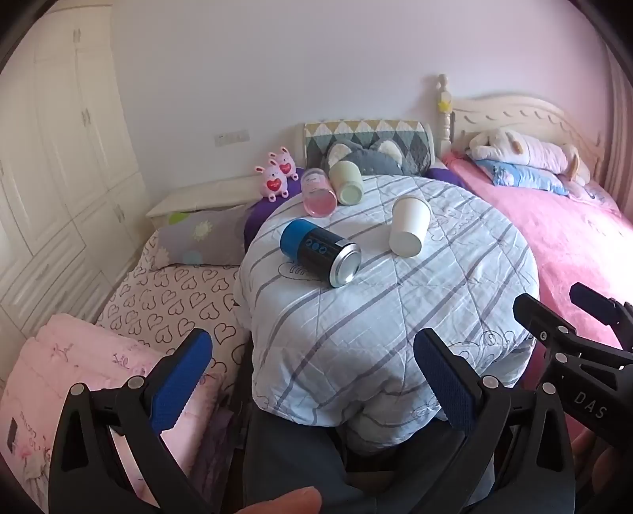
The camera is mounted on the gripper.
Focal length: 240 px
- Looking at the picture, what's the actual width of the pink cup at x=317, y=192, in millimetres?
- roughly 61 millimetres
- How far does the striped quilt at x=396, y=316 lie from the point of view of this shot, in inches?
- roughly 11.2 inches
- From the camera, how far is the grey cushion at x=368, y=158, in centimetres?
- roughly 104.6 centimetres
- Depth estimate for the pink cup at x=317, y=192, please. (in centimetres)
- roughly 46.9 centimetres
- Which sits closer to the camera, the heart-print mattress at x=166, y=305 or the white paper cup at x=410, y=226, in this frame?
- the white paper cup
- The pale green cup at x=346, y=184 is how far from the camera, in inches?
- roughly 19.3 inches
